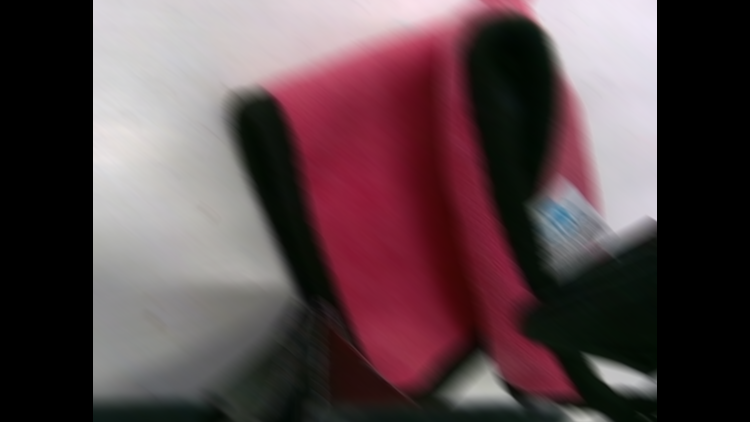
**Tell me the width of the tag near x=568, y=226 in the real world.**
1.7 cm

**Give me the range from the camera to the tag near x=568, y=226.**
12.4 cm

